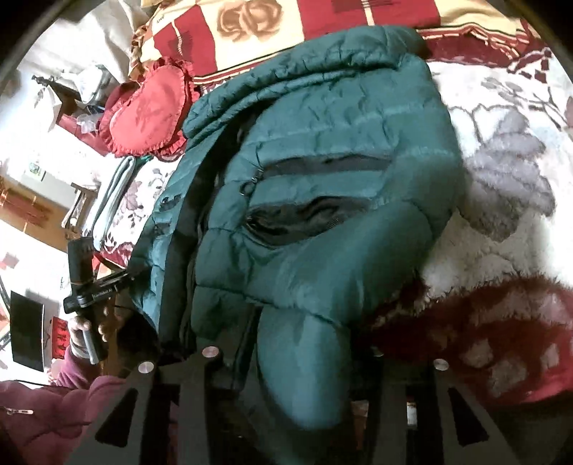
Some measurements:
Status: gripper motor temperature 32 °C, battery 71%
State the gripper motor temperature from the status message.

32 °C

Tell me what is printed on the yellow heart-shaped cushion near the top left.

The heart-shaped cushion is red, not yellow, and no print is clear on it.

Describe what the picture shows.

A quilted teal garment lies on a bed with patterned covers, with black gripper jaws in front and a hand holding a black device at the left.

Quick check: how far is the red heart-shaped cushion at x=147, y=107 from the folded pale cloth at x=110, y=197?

13.1 inches.

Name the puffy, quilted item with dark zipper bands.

A padded jacket

